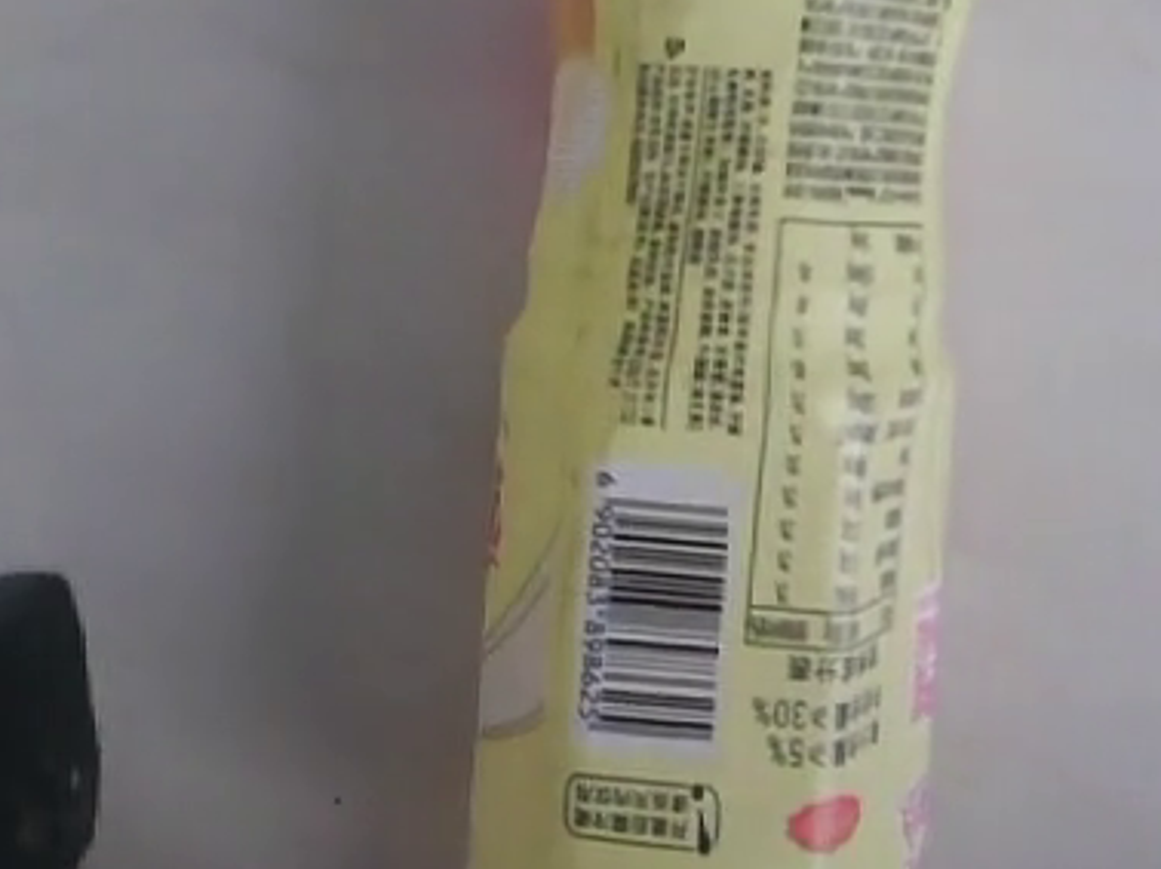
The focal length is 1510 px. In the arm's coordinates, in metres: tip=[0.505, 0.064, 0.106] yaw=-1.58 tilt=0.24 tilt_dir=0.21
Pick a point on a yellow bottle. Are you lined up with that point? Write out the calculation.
Yellow bottle: pixel (711, 646)
Going straight down, the gripper lands at: (706, 459)
Gap right in the picture ≈ 0.001 m
Gap up in the picture ≈ -0.023 m
Picture right, in the arm's axes = (cos(yaw), sin(yaw)) = (cos(-1.58), sin(-1.58)) = (-0.009, -1.000)
Picture up, in the arm's axes = (-sin(yaw), cos(yaw)) = (1.000, -0.009)
Move = gap right · picture right + gap up · picture up = 0.001 · (-0.009, -1.000) + (-0.023) · (1.000, -0.009) = (-0.023, -0.001) m
Target = tip + move = (0.505, 0.064) + (-0.023, -0.001) = (0.482, 0.063) m
Distance to move = √((-0.023)² + (-0.001)²) = 0.023 m
Lined up (within 0.02 m)? 0.023 ≥ 0.02, so no
